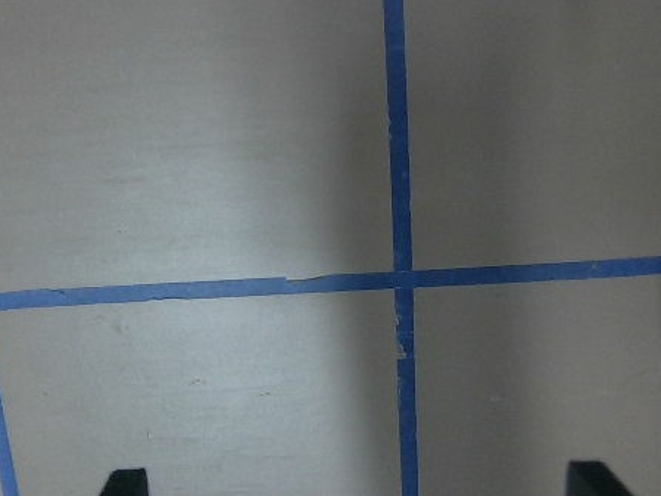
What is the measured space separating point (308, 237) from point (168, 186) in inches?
3.14

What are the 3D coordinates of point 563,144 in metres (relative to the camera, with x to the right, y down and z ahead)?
(0.119, -0.053, 0.356)

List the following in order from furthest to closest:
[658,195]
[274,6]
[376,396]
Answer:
[376,396] > [658,195] > [274,6]

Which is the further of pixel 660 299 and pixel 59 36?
pixel 660 299

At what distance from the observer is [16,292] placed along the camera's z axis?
0.38 metres

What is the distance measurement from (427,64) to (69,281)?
0.23 meters

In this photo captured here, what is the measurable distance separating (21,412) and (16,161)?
0.15 metres

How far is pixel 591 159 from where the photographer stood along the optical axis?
0.36 meters

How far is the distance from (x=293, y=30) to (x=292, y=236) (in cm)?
10.7

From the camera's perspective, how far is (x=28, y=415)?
15.56 inches

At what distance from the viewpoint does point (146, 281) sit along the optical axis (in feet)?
1.23

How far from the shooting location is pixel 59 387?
390 mm

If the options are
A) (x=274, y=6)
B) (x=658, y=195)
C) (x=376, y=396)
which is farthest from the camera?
(x=376, y=396)

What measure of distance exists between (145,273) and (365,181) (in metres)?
0.13

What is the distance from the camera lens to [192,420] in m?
0.40

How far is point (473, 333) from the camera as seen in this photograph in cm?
38.3

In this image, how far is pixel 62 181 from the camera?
359mm

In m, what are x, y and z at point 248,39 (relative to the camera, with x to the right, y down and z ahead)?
(-0.042, -0.105, 0.341)

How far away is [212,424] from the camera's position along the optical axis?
15.60 inches

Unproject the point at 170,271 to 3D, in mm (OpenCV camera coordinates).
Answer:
(-88, 13, 372)

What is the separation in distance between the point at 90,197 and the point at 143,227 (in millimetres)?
32

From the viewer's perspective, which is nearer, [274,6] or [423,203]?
[274,6]

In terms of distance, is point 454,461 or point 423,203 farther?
point 454,461
